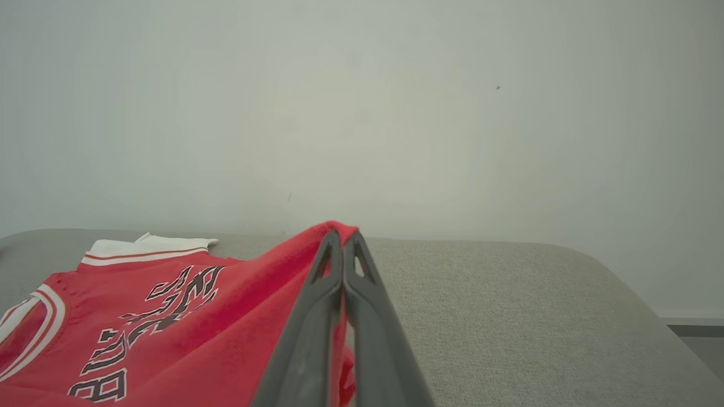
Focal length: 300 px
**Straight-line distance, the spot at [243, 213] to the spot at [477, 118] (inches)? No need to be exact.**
20

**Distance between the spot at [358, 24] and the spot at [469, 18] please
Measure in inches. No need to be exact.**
7

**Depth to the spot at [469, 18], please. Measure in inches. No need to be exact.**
18

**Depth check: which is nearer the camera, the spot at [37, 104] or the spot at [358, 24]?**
spot at [358, 24]

